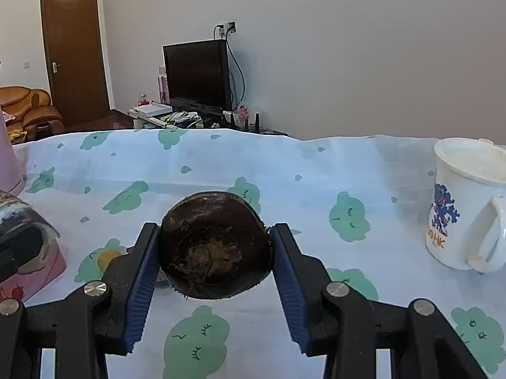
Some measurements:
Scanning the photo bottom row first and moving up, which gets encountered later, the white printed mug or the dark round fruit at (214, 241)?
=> the white printed mug
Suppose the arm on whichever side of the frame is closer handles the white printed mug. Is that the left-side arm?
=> no
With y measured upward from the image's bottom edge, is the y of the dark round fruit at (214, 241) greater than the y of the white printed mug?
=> no
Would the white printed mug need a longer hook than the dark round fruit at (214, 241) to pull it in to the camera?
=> yes
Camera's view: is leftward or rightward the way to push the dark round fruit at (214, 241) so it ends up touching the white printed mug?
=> rightward
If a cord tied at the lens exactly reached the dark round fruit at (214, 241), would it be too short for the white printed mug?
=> yes
